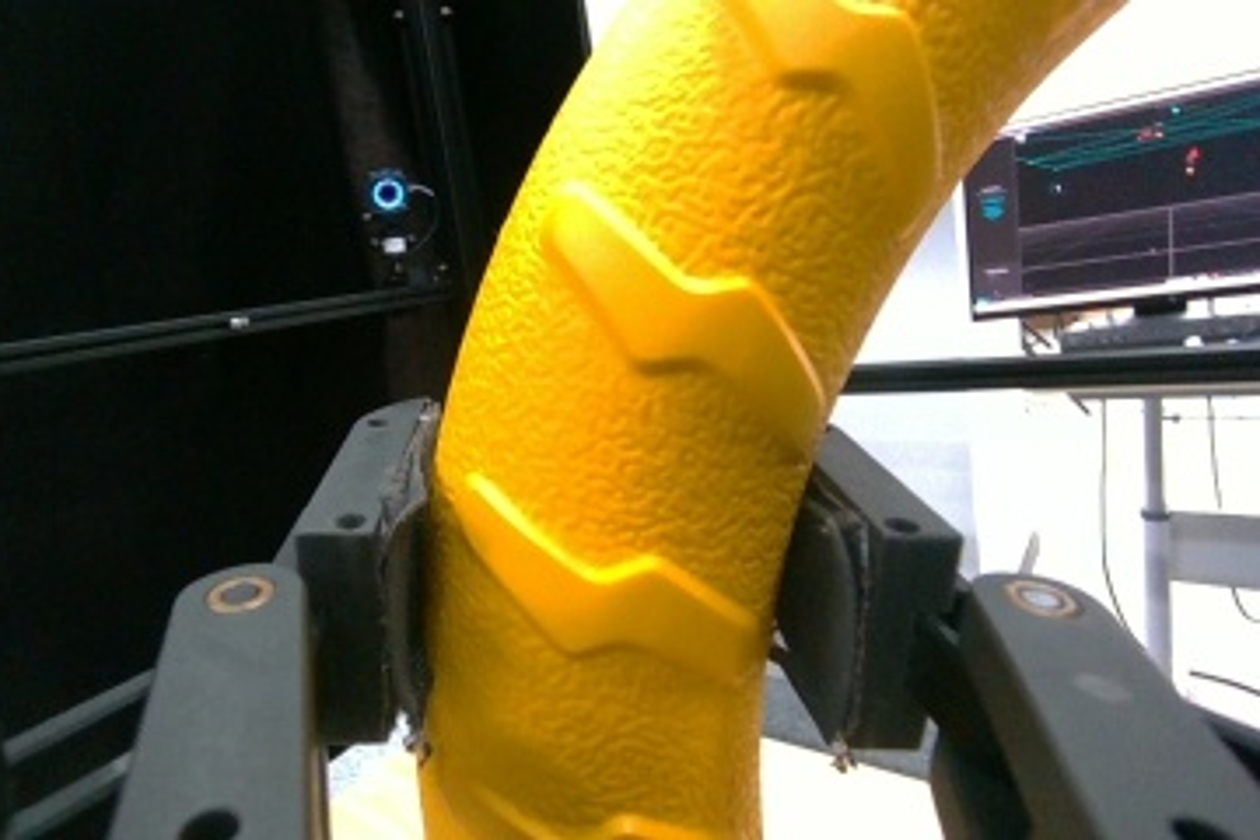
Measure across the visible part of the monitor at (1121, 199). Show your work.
Physical size ≈ 31.4 cm
Endpoints: (1112, 112), (1131, 296)
Size in the image = sqrt((1131 - 1112)^2 + (296 - 112)^2) = 185 px
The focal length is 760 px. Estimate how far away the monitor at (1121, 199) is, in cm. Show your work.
Depth = focal length * physical size / size in the image = 760 * 31.4 / 185 = 129.0 cm
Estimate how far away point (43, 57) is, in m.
1.073
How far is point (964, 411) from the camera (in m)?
1.516
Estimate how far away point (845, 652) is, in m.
0.076
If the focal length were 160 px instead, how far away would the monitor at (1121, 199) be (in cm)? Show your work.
Depth = focal length * physical size / size in the image = 160 * 31.4 / 185 = 27.2 cm
